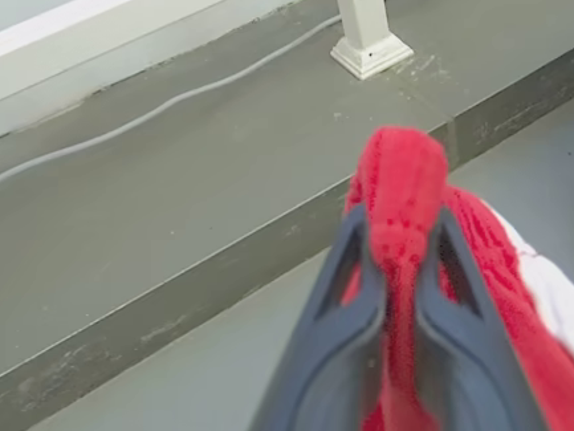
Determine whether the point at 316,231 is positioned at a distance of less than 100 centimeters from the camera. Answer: Yes
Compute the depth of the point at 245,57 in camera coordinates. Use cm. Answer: About 79.7 centimeters.
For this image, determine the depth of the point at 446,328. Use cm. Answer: I'd say 7.7 centimeters.
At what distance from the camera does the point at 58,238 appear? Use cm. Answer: Roughly 66.0 centimeters.
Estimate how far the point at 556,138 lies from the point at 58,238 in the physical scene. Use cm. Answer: roughly 52.4 centimeters
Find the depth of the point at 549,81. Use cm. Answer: Close to 66.9 centimeters.
